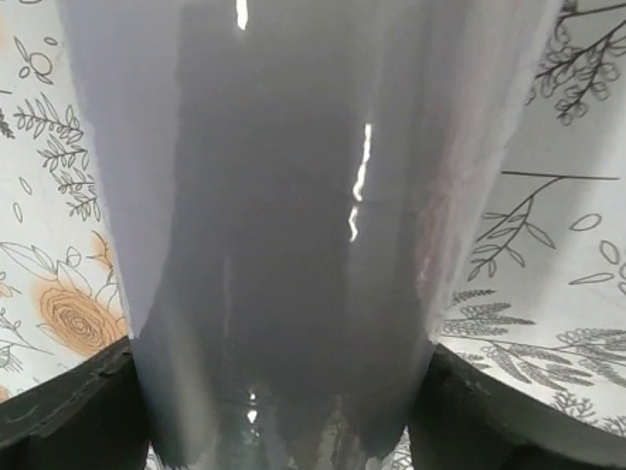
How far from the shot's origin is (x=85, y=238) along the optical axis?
18.5cm

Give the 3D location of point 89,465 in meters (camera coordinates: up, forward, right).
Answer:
(-0.039, 0.089, -0.038)

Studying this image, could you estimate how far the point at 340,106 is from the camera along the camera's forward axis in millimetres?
65

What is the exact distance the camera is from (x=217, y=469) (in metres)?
0.105

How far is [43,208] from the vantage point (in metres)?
0.183

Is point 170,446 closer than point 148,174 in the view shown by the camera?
No

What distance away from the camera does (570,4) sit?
101 millimetres

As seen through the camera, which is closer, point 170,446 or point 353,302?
point 353,302

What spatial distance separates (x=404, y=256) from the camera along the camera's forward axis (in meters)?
0.080

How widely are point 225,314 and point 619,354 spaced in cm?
11.0

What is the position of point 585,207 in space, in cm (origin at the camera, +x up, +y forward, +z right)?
(0.6, 12.2, 5.9)

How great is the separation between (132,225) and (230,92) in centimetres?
2.8

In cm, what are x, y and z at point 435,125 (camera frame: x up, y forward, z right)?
(1.3, 6.9, 1.5)

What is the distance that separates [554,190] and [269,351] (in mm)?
75

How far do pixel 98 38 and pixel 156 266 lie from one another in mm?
33

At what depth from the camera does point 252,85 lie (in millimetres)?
63

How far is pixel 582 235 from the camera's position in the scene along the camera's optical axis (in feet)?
0.414

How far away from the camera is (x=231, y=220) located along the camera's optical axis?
0.073 m

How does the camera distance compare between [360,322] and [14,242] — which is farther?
[14,242]

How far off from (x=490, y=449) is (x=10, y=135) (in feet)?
0.527

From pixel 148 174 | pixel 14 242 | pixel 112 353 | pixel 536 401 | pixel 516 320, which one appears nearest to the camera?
pixel 148 174

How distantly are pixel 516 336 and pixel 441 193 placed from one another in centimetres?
8.8

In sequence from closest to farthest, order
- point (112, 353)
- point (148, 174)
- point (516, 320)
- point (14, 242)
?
1. point (148, 174)
2. point (112, 353)
3. point (516, 320)
4. point (14, 242)
